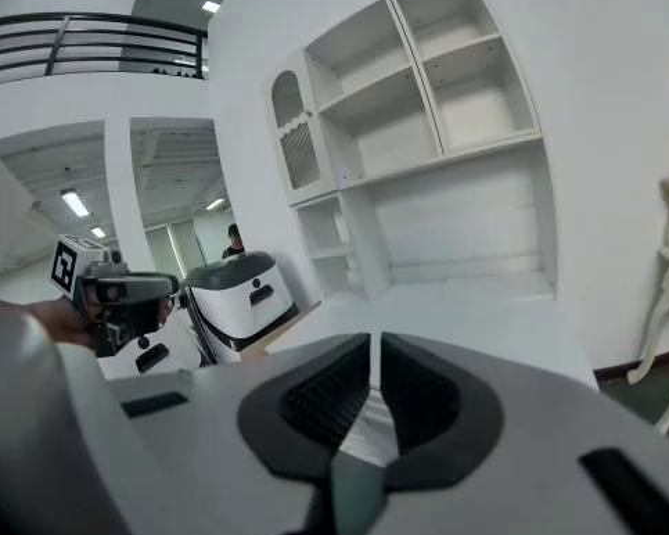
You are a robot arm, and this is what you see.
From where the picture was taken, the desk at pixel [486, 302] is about 61 cm away.
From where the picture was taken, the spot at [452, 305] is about 68 cm away.
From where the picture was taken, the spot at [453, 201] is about 72 cm away.
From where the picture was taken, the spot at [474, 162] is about 61 cm away.
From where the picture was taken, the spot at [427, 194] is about 78 cm away.
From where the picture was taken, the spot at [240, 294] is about 114 cm away.
